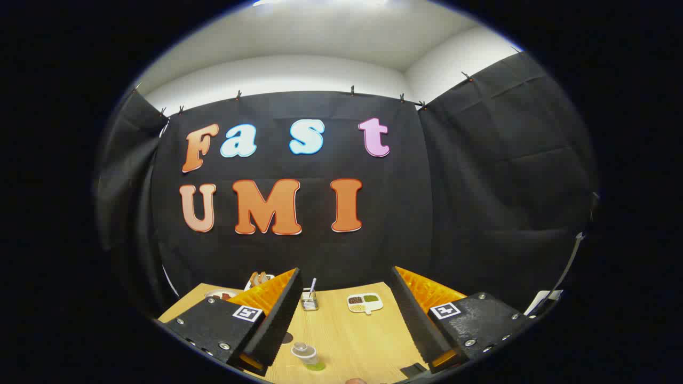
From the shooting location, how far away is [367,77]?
44.93 inches

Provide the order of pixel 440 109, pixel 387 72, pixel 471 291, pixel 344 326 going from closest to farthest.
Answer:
pixel 344 326
pixel 471 291
pixel 440 109
pixel 387 72

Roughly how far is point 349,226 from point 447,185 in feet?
2.001

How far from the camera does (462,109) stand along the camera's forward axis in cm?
71.0

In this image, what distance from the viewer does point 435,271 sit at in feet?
2.911

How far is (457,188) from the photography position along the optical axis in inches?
31.81

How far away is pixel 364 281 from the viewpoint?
2.746 ft

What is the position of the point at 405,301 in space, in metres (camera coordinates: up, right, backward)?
(-0.078, 0.040, -0.093)

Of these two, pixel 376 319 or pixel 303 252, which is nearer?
pixel 376 319

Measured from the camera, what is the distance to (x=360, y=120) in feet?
2.994

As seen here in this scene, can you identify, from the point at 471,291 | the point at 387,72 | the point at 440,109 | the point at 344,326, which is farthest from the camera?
the point at 387,72

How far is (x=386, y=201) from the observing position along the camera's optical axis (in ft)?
2.933

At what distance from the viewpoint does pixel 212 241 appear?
2.294ft

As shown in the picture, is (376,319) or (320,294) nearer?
(376,319)

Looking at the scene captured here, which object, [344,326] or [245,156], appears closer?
[344,326]

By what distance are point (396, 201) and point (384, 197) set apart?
0.074 m

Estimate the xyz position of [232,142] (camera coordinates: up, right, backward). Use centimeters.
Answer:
(35.2, -61.1, -75.6)

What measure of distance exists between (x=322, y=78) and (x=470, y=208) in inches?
56.67

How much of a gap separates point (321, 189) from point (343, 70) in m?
1.249

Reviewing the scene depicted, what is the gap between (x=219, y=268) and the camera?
696mm

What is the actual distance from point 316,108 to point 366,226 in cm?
79.9

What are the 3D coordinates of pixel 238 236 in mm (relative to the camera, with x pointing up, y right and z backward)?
(-209, -527, -729)

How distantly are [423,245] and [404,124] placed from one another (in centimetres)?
86.4
